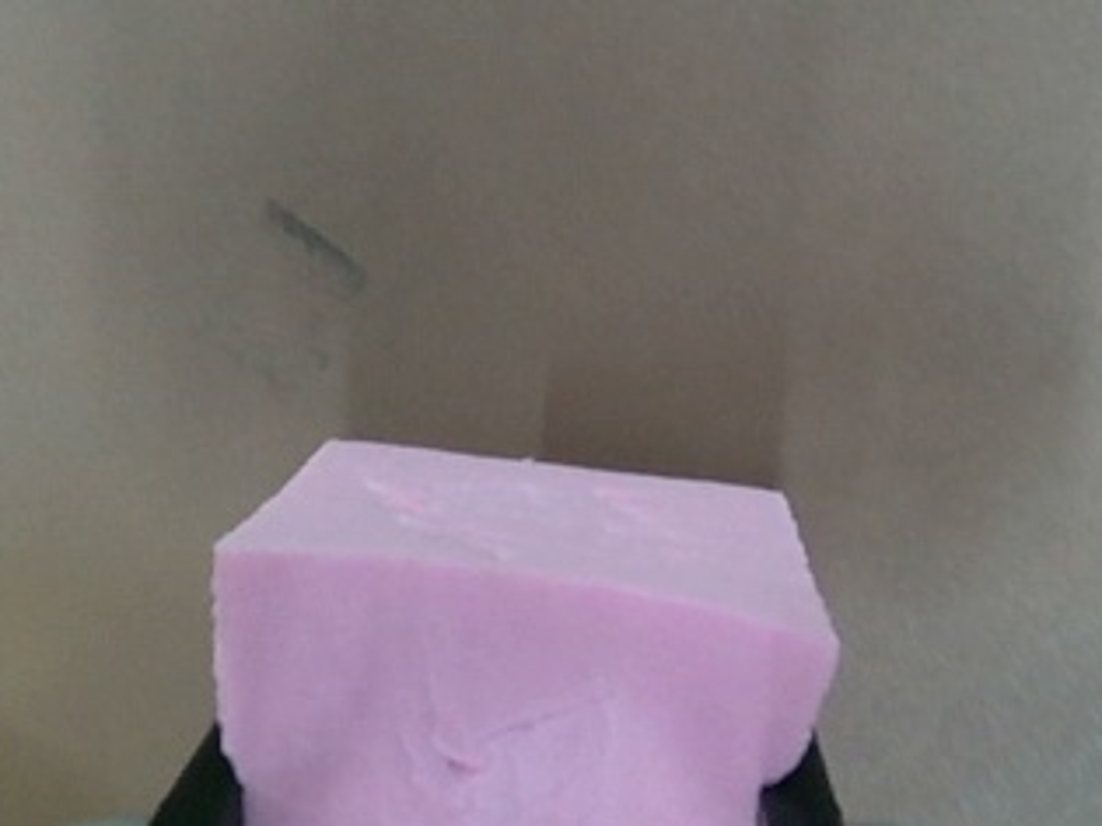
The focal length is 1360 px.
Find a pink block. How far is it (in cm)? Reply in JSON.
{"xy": [516, 684], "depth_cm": 12.9}
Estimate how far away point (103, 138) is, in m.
0.215
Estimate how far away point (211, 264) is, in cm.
21.2
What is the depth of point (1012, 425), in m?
0.188
